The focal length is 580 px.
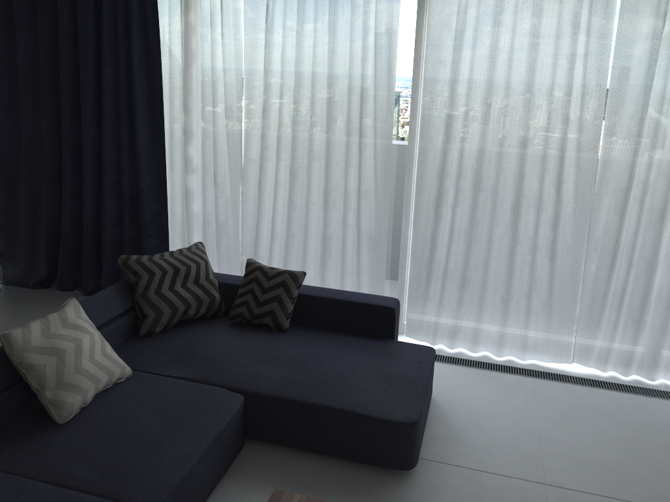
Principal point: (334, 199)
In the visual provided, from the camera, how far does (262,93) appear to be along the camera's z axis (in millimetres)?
4164

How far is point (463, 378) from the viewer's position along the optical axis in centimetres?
367

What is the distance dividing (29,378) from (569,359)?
10.5 feet

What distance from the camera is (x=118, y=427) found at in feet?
8.13

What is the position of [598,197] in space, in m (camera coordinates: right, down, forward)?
(1.64, -0.01, 3.60)

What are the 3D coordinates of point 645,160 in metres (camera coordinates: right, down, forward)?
(1.89, -0.24, 3.51)

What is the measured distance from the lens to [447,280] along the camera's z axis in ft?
13.0

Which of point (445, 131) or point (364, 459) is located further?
point (445, 131)

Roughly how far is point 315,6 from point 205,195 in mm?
1604

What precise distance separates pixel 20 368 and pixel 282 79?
7.97ft

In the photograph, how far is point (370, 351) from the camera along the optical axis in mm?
3280

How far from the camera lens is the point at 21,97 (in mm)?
4542

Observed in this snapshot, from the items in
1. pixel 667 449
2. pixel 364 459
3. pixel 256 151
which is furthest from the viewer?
pixel 256 151

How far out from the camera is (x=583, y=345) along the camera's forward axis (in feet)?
12.5

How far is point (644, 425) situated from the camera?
10.6 ft

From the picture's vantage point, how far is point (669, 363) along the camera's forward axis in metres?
3.71

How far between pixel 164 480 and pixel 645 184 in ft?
10.1

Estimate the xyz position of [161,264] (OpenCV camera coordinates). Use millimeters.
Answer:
(-1037, 390, 3464)

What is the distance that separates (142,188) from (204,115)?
0.76 meters

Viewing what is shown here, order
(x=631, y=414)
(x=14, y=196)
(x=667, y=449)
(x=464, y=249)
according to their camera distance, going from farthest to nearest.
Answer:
(x=14, y=196) → (x=464, y=249) → (x=631, y=414) → (x=667, y=449)

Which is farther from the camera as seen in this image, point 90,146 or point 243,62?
point 90,146

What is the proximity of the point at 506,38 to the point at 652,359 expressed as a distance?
7.34ft
